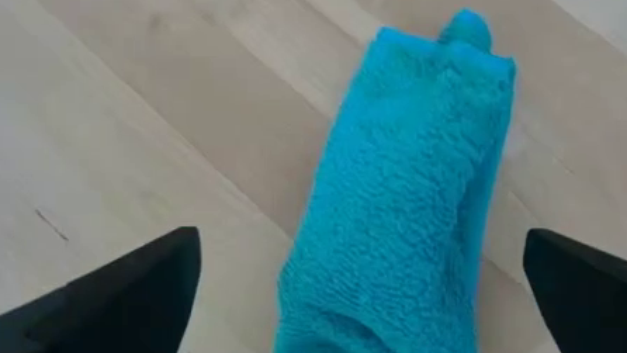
Operator: Which one's further back, pixel (65, 259) or the teal microfiber towel at (401, 220)?
Robot: pixel (65, 259)
Operator: Is it the case that pixel (96, 177) is closer to the camera than pixel (579, 276)?
Robot: no
Operator: How much distance separates the camera from pixel (6, 242), in meters?
Robot: 0.227 metres
